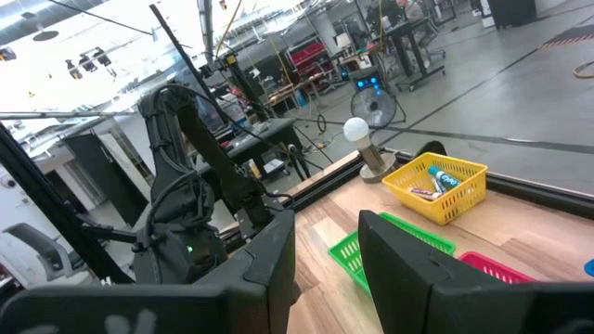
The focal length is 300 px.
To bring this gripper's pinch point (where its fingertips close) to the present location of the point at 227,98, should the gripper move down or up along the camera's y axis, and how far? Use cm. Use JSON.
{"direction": "up", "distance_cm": 41.2}

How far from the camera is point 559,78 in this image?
107.47 inches

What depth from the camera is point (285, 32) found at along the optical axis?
4.143 m

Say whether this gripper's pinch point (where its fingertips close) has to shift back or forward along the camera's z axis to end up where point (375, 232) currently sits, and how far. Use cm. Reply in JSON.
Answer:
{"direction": "back", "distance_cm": 2.3}

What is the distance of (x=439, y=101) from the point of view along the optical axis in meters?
3.578

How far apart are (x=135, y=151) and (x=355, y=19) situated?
3.570 meters

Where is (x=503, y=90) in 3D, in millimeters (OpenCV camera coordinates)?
(2120, -807, 3080)

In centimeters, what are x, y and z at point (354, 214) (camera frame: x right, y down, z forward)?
(11.7, 9.8, 63.4)

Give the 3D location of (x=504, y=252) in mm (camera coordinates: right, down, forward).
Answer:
(262, 108, 378)

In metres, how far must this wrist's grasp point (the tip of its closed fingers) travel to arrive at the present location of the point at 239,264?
0.049

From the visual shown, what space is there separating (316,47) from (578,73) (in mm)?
2884

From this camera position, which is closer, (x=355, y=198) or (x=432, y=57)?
(x=355, y=198)

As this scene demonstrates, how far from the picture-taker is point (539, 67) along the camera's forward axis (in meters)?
3.133

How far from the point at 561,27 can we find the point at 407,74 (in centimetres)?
186.3

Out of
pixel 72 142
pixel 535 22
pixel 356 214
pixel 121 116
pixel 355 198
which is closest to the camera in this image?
pixel 356 214

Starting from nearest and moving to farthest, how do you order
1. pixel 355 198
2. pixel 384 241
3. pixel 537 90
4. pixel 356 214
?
pixel 384 241, pixel 356 214, pixel 355 198, pixel 537 90

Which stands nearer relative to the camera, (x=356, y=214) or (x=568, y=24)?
(x=356, y=214)

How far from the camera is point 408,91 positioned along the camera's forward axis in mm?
4391

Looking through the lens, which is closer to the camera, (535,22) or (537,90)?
(537,90)

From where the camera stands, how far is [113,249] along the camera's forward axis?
2.401 ft

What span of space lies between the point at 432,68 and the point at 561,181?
10.991ft

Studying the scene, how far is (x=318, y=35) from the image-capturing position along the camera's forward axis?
13.839 feet

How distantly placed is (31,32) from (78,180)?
1746 mm

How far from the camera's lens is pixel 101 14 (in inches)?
142.13

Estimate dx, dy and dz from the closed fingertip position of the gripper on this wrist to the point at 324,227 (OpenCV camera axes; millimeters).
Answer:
(44, 109, 534)

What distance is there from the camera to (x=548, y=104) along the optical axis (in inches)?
95.00

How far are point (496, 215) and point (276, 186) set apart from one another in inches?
121.18
